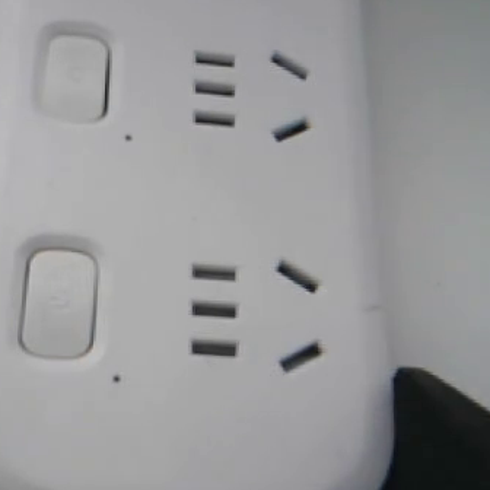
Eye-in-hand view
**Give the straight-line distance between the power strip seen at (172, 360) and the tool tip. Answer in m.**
about 0.018 m

